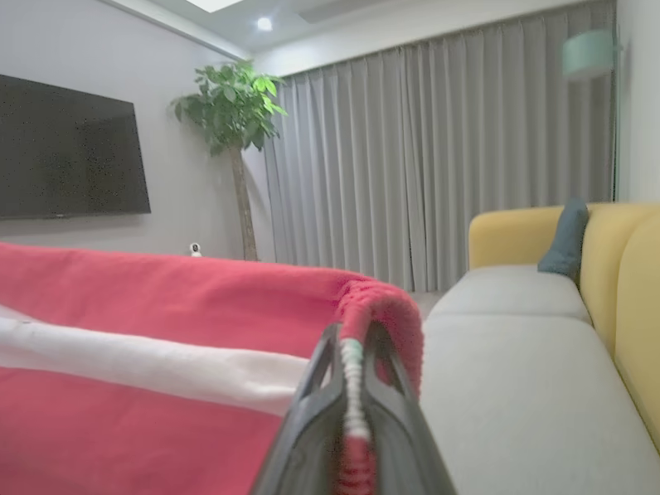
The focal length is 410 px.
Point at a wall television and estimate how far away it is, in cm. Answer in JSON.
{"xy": [14, 140], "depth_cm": 199.5}
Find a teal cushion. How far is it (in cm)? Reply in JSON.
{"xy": [565, 236], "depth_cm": 200.0}
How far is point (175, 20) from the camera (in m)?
2.94
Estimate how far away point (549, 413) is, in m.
0.69
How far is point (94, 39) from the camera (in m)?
2.44
